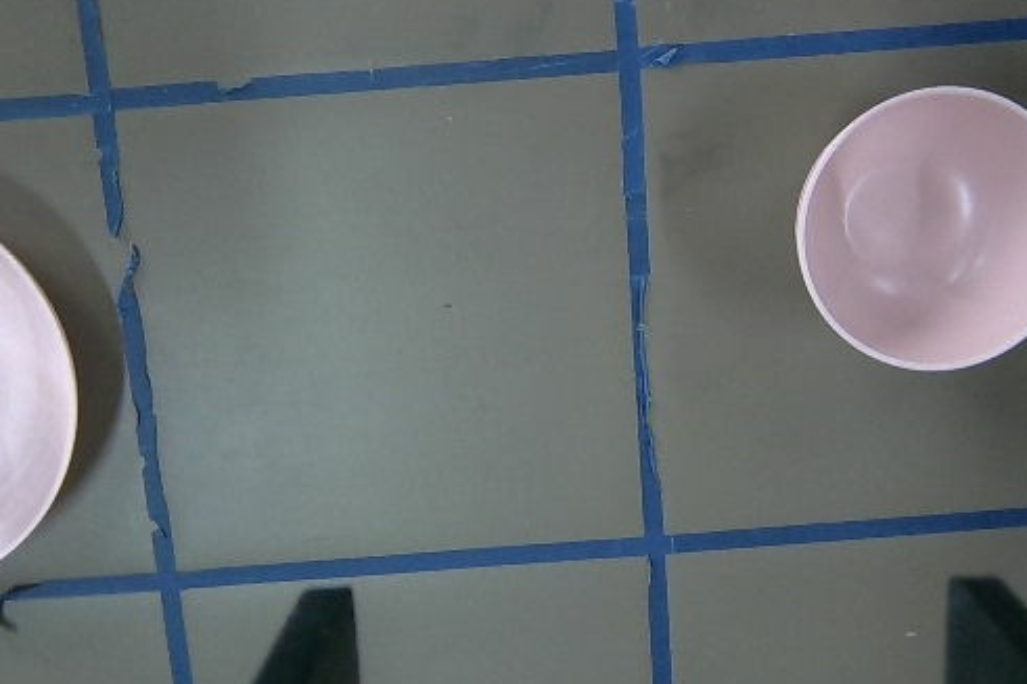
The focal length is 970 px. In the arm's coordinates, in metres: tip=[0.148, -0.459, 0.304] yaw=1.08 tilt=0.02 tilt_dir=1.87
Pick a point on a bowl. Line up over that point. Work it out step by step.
Bowl: at (938, 210)
Spot straight below the gripper: (594, 320)
Offset right in the image ~ 0.161 m
Offset up in the image ~ 0.050 m
Image right, in the arm's axes = (cos(yaw), sin(yaw)) = (cos(1.08), sin(1.08)) = (0.471, 0.882)
Image up, in the arm's axes = (-sin(yaw), cos(yaw)) = (-0.882, 0.471)
Move = offset right * image right + offset up * image up = 0.161 * (0.471, 0.882) + 0.050 * (-0.882, 0.471) = (0.032, 0.166) m
Goal = tip + move = (0.148, -0.459) + (0.032, 0.166) = (0.180, -0.293) m
Distance to move = sqrt(0.032**2 + 0.166**2) = 0.169 m
Lined up already (within 0.02 m)? 0.169 >= 0.02, so no
